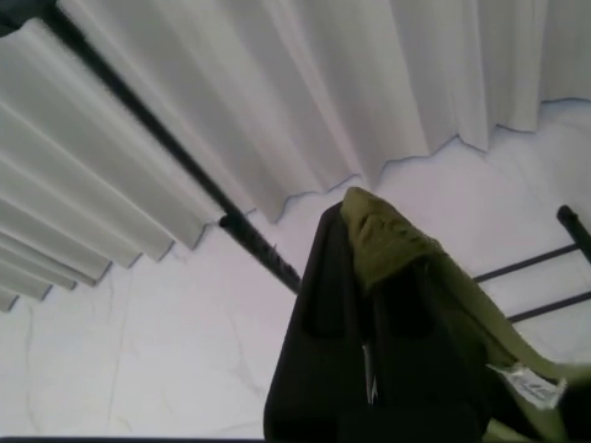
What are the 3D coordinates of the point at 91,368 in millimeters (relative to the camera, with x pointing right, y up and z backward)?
(-797, -580, -1603)

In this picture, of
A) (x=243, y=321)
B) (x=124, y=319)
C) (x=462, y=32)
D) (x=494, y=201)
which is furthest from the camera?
(x=124, y=319)

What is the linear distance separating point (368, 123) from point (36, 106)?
99.9 centimetres

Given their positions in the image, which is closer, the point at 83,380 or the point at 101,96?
the point at 101,96

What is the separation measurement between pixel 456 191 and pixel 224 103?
0.826m

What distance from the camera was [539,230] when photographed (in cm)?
117.0

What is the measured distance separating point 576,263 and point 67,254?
72.64 inches

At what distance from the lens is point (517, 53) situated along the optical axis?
1131 mm

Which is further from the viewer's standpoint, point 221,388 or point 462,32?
point 221,388

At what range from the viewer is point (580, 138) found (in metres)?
1.266

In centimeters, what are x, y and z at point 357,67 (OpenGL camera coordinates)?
(19.2, 46.6, -119.2)

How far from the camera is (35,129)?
1185 millimetres

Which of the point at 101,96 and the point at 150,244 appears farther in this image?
the point at 150,244

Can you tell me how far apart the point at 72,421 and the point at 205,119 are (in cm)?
122.7

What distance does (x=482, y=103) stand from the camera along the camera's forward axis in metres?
1.231

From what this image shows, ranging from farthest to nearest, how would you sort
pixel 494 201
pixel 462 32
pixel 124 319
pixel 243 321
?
pixel 124 319
pixel 243 321
pixel 494 201
pixel 462 32

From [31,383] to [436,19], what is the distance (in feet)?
6.640

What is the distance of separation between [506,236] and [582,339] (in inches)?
13.76

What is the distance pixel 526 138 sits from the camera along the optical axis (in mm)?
1347

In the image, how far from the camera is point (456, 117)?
4.451ft

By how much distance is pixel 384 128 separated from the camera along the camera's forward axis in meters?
1.381

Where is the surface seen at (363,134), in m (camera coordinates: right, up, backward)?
(0.240, 0.298, -1.356)

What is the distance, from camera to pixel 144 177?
1458 millimetres
